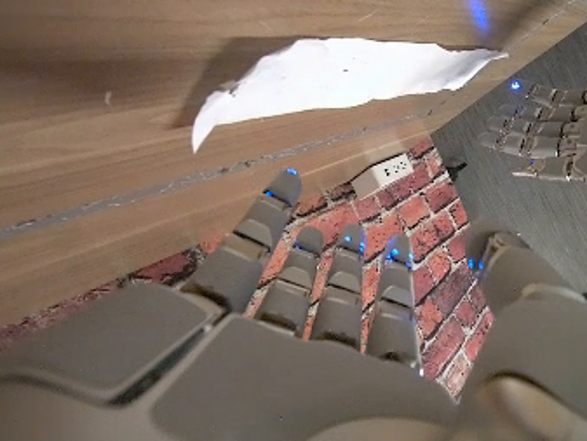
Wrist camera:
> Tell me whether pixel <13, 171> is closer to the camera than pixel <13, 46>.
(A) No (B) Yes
(A) No
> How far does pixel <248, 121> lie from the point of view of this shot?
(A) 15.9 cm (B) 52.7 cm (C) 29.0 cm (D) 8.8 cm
(C) 29.0 cm
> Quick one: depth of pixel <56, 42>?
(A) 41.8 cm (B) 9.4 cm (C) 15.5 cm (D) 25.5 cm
(C) 15.5 cm
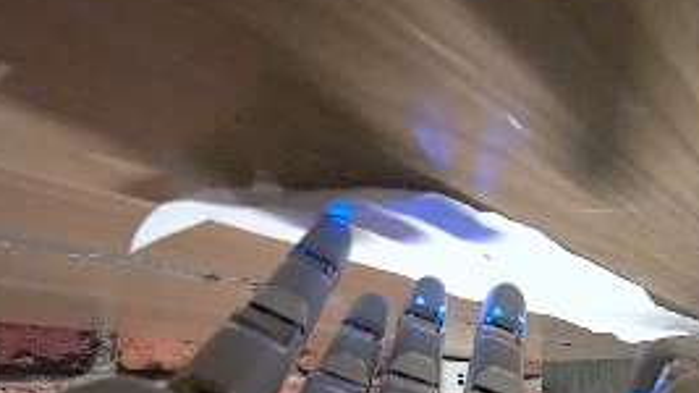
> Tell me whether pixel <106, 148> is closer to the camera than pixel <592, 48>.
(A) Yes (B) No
(B) No
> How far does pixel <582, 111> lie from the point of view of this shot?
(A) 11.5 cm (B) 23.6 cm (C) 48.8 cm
(A) 11.5 cm
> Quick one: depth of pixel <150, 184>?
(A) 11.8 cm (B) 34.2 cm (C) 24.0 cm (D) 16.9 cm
(D) 16.9 cm
